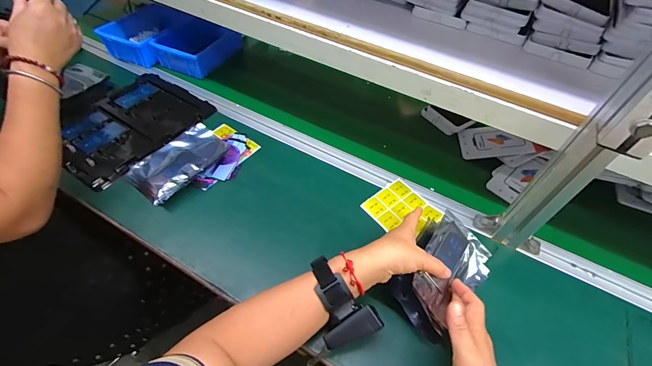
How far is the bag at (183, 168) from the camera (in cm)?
56.7
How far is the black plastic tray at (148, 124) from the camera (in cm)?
63.4
